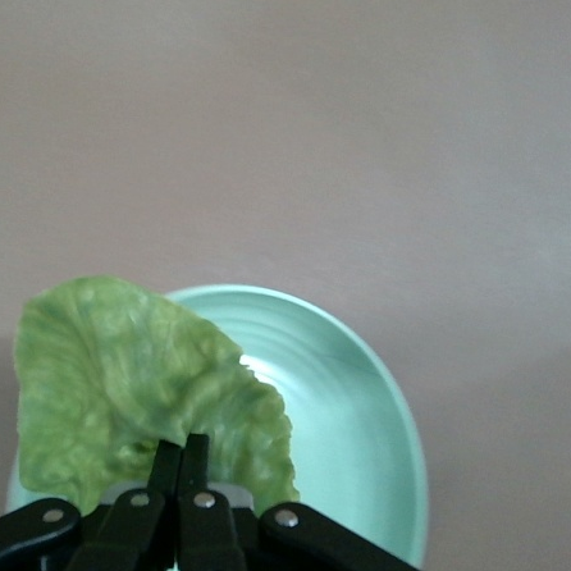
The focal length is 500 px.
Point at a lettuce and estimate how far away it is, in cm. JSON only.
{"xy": [123, 389], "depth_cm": 15.4}
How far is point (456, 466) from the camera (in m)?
0.29
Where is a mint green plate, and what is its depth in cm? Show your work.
Location: (365, 412)
Edges: (248, 285), (423, 556)
Size in the image = sqrt((423 - 248)^2 + (556 - 285)^2) = 323 px
Physical size ≈ 17.3 cm
Depth = focal length * physical size / size in the image = 500 * 17.3 / 323 = 26.8 cm
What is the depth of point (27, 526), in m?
0.11
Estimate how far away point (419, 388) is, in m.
0.29
